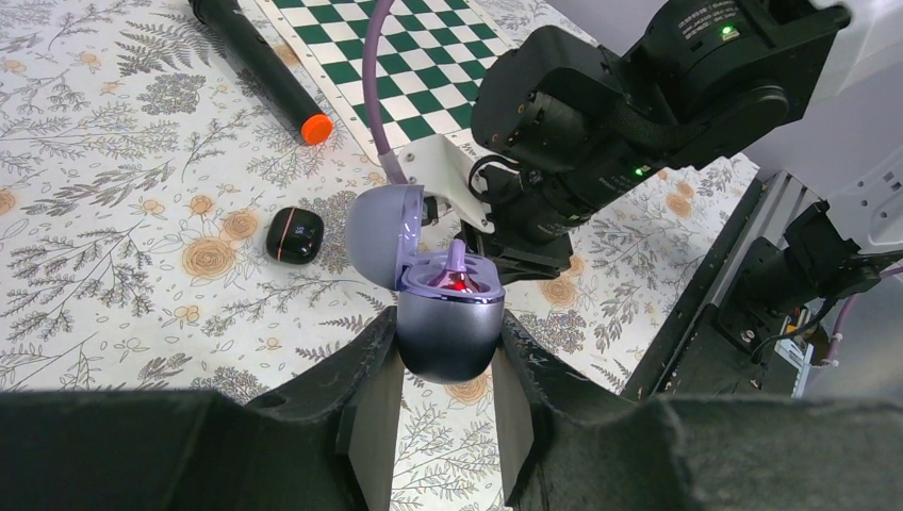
<question>Say how far the lilac charging case at (x=449, y=319) is from the lid at (x=387, y=208). Measure in cm. Roughly is fine.</question>
<answer>3 cm.</answer>
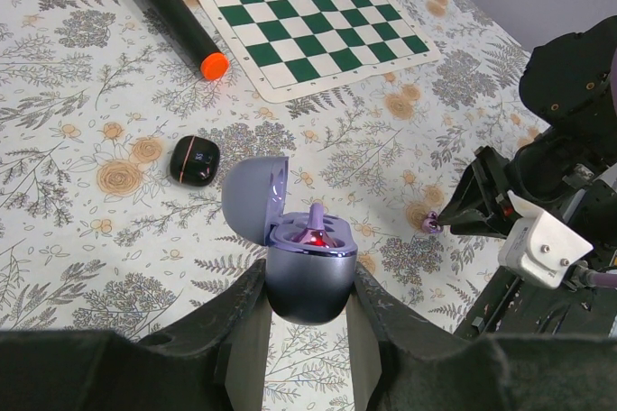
<question>Say how far the lilac earbud at (x=313, y=236) is from the lid at (x=254, y=182). Measure in cm. Roughly is fine.</question>
<answer>2 cm.</answer>
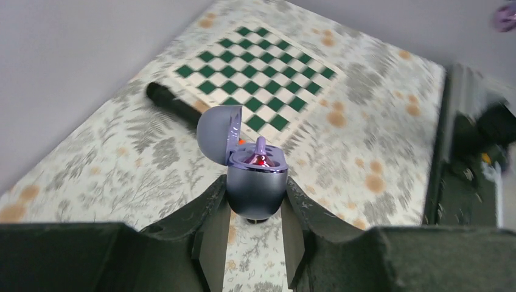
<question>Say how far the lilac charging case at (x=257, y=182) is from the lid at (x=219, y=124). Measure in cm. Roughly is fine.</question>
<answer>3 cm.</answer>
